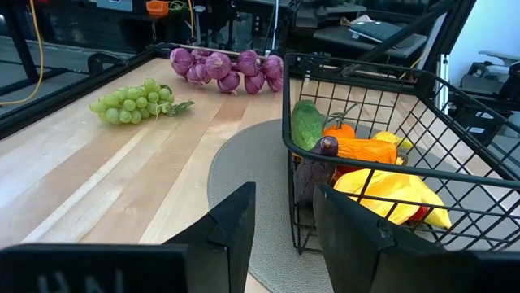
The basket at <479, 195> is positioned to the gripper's right.
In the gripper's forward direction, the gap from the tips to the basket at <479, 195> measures 0.211 metres.
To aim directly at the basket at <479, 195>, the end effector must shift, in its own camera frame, down.
